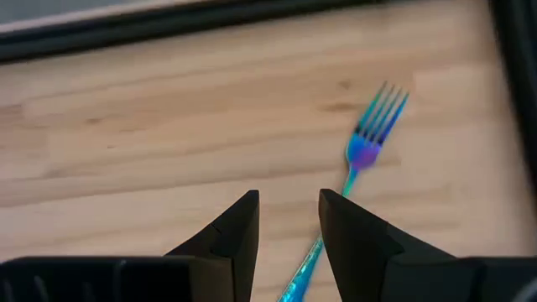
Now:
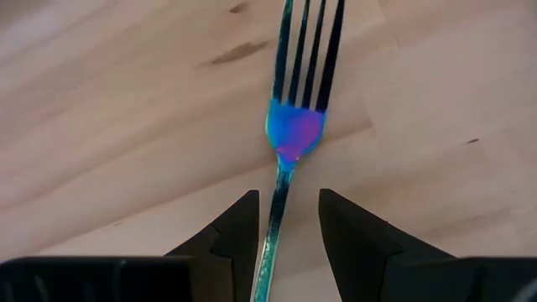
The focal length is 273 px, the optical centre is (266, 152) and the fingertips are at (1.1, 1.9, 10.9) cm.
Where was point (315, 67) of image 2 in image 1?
[382, 124]
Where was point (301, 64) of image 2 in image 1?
[375, 122]
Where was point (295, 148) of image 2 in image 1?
[360, 165]
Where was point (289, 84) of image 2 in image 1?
[365, 129]
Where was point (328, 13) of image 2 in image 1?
[398, 100]
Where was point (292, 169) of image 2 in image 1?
[356, 175]
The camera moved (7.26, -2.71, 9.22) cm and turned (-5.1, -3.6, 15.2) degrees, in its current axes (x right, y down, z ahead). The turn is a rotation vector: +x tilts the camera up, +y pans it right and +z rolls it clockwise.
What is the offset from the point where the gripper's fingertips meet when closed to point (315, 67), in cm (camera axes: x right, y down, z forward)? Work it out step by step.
Match in image 1: (382, 124)
Lens distortion: small
Corrected for the turn = (382, 124) rotated by (5.1, 3.6, -15.2) degrees = (390, 65)
Parallax in x = 390 - 315 = 75 px
Pixels from centre = 390 - 266 = 124 px
Depth = (focal length * move right - pixels from centre * move ahead) / parallax = (273 * 7.26 - 124 * 9.22) / 75 = (1981.98 - 1143.28) / 75 = 838.7 / 75 = 11.2 cm
Right of the camera = (x - centre x) * depth / focal length = (315 - 266) * 11.2 / 273 = 2.0 cm
Down from the camera = (y - centre y) * depth / focal length = (67 - 152) * 11.2 / 273 = -3.5 cm
From the fingertips = (right, down, depth) - fingertips = (2.0, -3.5, 11.2) - (1.1, 1.9, 10.9) = (0.9, -5.4, 0.3) cm
Would the fingertips close on that exact spot? no
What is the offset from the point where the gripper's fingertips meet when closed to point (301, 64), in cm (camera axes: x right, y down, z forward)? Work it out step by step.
Match in image 1: (375, 122)
Lens distortion: small
Corrected for the turn = (375, 122) rotated by (5.1, 3.6, -15.2) degrees = (382, 65)
Parallax in x = 382 - 301 = 81 px
Pixels from centre = 382 - 266 = 116 px
Depth = (focal length * move right - pixels from centre * move ahead) / parallax = (273 * 7.26 - 116 * 9.22) / 81 = (1981.98 - 1069.52) / 81 = 912.46 / 81 = 11.3 cm
Right of the camera = (x - centre x) * depth / focal length = (301 - 266) * 11.3 / 273 = 1.4 cm
Down from the camera = (y - centre y) * depth / focal length = (64 - 152) * 11.3 / 273 = -3.6 cm
From the fingertips = (right, down, depth) - fingertips = (1.4, -3.6, 11.3) - (1.1, 1.9, 10.9) = (0.3, -5.5, 0.4) cm
Would the fingertips close on that exact spot? no
